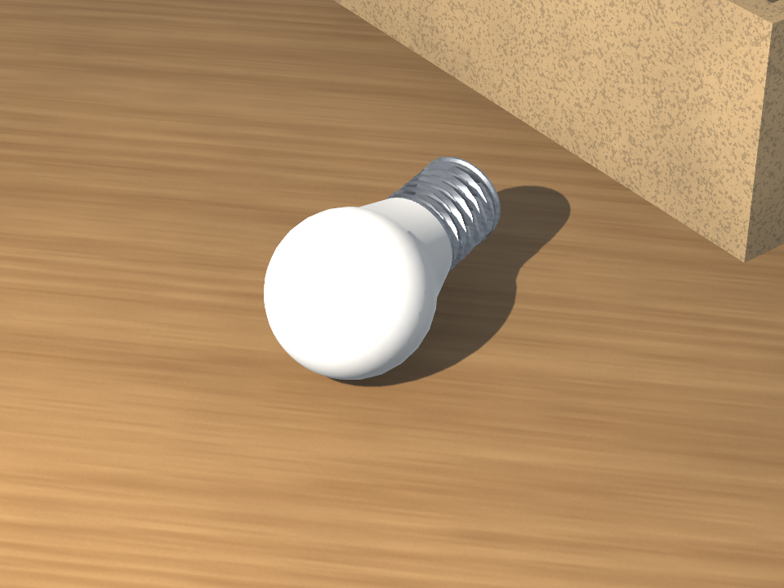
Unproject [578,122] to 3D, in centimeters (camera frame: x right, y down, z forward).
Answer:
(5.6, -5.1, 61.1)

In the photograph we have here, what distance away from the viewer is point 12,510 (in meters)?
0.488

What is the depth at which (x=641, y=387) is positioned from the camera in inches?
20.70

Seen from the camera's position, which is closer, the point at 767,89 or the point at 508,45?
the point at 767,89

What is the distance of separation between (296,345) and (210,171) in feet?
0.382

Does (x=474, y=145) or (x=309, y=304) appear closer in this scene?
(x=309, y=304)

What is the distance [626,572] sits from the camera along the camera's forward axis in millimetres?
470

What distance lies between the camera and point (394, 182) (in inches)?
23.84

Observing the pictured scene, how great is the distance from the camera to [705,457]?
1.651 feet

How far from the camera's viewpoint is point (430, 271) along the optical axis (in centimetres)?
51.6

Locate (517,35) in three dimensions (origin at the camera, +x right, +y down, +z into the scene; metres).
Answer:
(0.038, -0.078, 0.620)

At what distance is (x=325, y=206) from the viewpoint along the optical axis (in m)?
0.595

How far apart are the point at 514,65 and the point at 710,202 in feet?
0.283

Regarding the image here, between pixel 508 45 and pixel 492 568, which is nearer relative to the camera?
pixel 492 568

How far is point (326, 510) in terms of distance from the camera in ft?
1.601

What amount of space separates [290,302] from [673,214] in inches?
5.41

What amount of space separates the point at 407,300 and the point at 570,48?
130 millimetres

